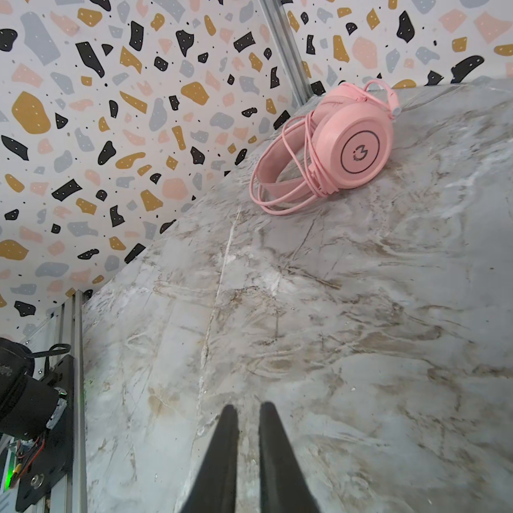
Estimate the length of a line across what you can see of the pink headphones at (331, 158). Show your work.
Actual size ≈ 13.0 cm
Edges: (303, 116), (352, 188)
Size in pixels = √((352 − 303)² + (188 − 116)²) = 87 px
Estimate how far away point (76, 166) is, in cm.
59.5
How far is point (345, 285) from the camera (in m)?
0.307
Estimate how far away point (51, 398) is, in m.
0.391
